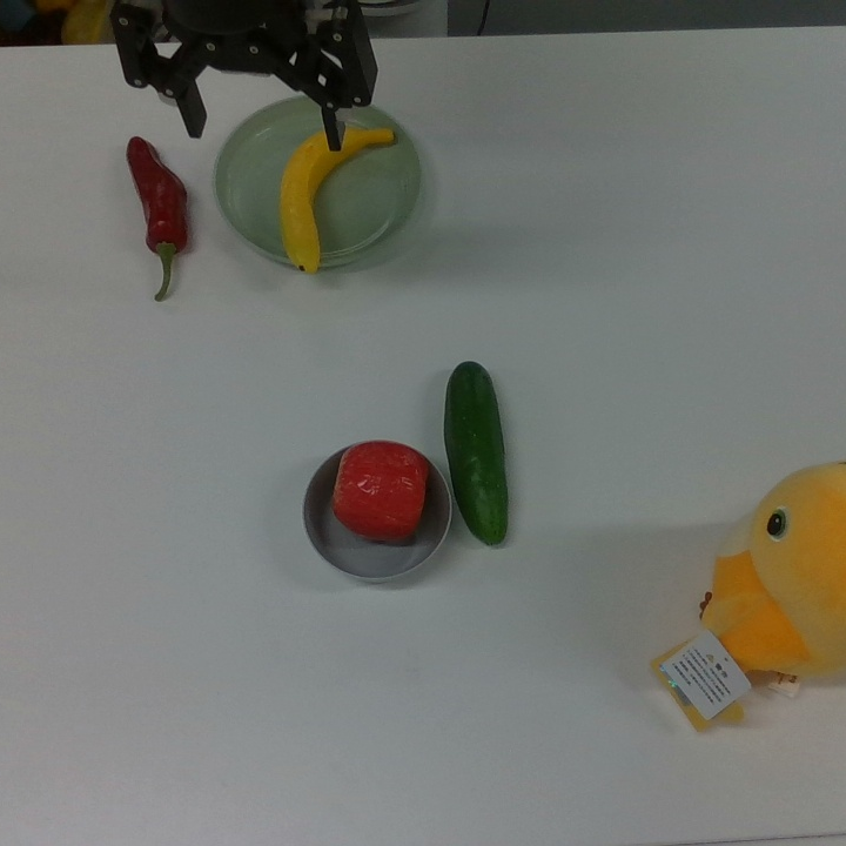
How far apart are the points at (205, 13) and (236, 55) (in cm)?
5.9
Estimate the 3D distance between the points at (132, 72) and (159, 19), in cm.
4.4
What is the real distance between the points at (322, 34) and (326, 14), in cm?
1.2
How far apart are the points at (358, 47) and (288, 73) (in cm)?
4.4
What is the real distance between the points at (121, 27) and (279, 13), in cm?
9.6
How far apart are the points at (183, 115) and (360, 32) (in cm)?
13.3
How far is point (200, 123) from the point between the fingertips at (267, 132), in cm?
4.4
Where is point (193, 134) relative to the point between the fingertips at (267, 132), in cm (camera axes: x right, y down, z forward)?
-4.7, 0.3, -0.5
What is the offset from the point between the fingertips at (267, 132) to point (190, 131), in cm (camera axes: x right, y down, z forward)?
-4.8, 0.2, -0.8
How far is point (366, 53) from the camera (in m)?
0.621
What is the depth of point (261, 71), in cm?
62.1
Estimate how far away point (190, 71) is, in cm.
62.0
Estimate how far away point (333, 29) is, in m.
0.584
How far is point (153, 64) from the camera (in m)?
0.642
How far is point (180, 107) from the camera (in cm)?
65.8
